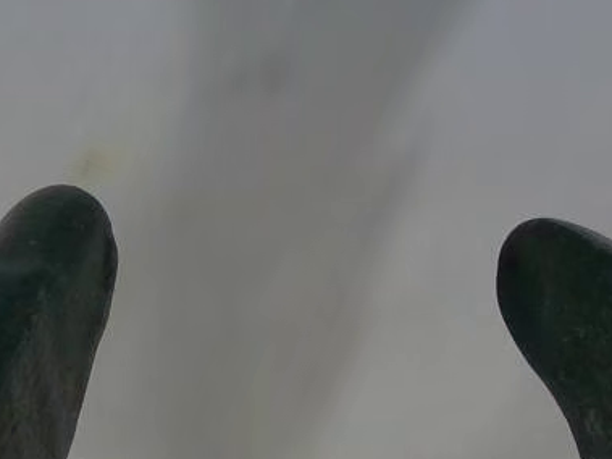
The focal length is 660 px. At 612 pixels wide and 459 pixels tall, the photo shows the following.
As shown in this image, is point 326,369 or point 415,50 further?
point 326,369

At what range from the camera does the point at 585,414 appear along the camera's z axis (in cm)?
8.4

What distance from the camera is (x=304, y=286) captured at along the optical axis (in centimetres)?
34.1

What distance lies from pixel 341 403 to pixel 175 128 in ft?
0.79

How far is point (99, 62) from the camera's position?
230mm

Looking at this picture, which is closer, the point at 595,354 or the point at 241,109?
the point at 595,354

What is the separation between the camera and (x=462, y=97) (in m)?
0.28

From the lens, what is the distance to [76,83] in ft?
0.77

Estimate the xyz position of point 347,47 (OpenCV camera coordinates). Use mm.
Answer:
(16, -70, 252)

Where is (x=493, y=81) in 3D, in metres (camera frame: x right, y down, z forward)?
(0.079, -0.062, 0.279)

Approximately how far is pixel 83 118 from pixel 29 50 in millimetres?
33

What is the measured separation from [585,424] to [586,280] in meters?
0.02

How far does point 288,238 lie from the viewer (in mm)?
315

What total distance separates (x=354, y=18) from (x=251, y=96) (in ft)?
0.16

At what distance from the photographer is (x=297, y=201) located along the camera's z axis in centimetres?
30.1

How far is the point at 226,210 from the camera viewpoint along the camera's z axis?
0.29 m

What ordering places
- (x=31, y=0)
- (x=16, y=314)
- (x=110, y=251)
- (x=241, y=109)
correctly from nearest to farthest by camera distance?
(x=16, y=314) → (x=110, y=251) → (x=31, y=0) → (x=241, y=109)

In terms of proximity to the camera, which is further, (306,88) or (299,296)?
(299,296)

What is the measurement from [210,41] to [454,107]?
0.361 ft

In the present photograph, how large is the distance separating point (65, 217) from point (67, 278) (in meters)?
0.01

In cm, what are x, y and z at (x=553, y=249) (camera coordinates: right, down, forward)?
(3.4, 0.3, 9.3)

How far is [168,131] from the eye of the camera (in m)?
0.26

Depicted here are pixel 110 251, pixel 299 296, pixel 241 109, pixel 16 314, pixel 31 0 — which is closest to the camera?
pixel 16 314
